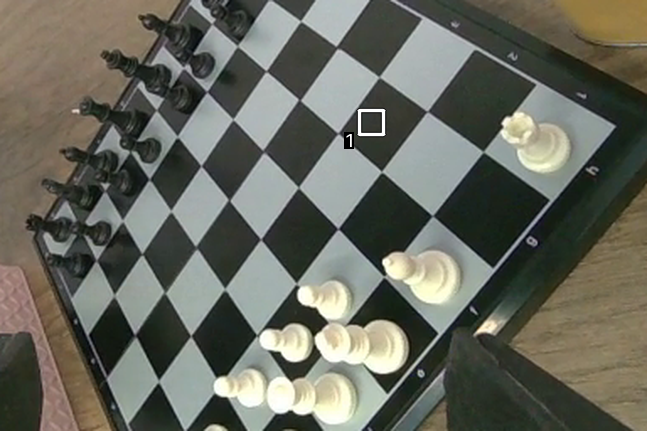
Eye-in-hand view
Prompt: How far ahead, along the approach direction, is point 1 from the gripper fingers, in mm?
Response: Point 1: 198 mm.

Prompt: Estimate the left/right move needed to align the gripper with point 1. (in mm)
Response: Around 58 mm to the right.

